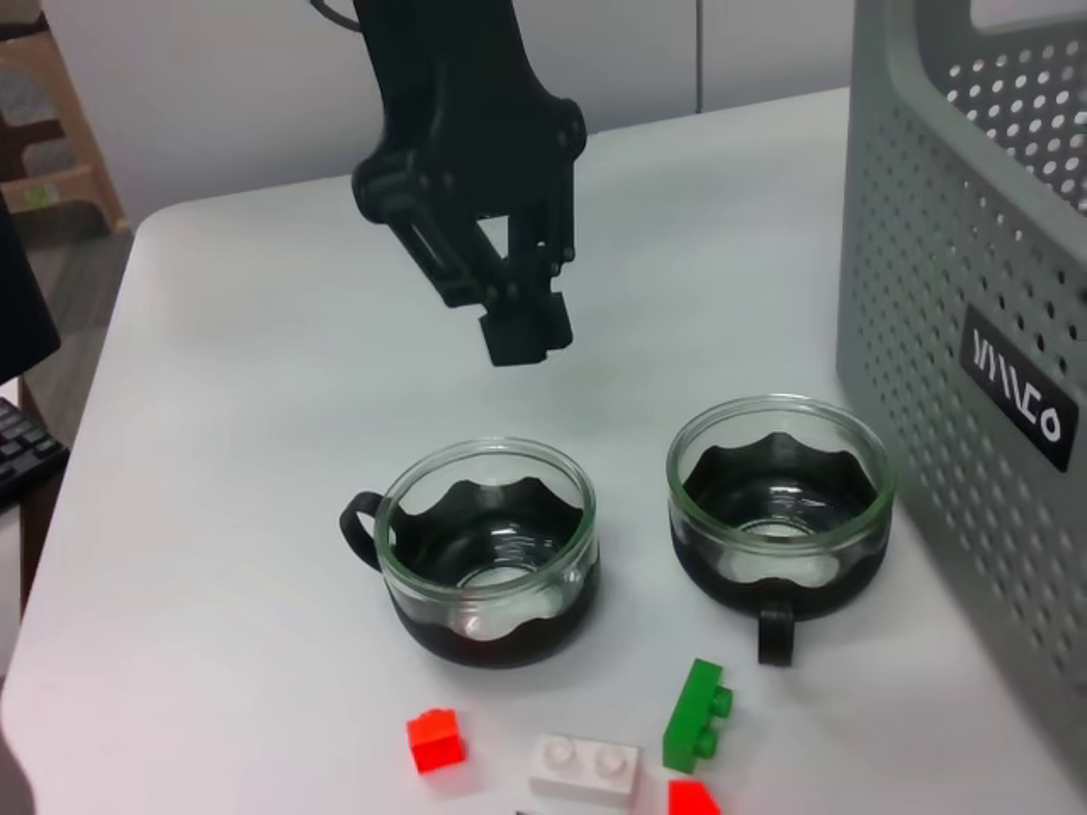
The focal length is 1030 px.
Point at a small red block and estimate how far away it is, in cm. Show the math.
Location: (435, 739)
Edge pixels: (427, 712), (443, 764)
Apparent size = √((443 − 427)² + (764 − 712)²) = 54 px
Actual size ≈ 1.7 cm
Depth = focal length × actual size / apparent size = 1030 × 1.7 / 54 = 32.4 cm
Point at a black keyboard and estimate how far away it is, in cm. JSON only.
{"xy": [31, 454], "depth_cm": 76.6}
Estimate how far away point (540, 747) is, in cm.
31.7
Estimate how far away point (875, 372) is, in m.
0.38
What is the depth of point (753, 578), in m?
0.33
